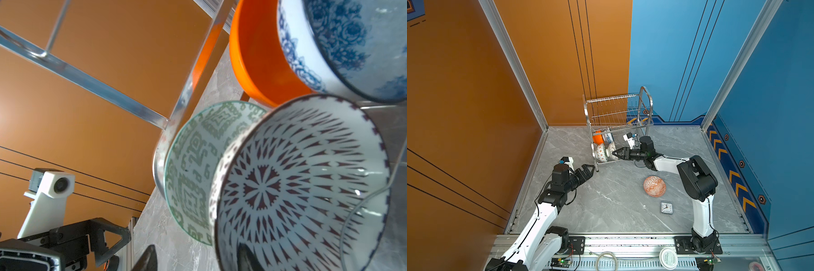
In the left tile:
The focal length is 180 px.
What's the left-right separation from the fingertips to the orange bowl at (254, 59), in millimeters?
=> From here, 52 mm to the right.
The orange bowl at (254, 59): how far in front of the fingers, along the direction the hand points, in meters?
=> About 0.109 m, forward only.
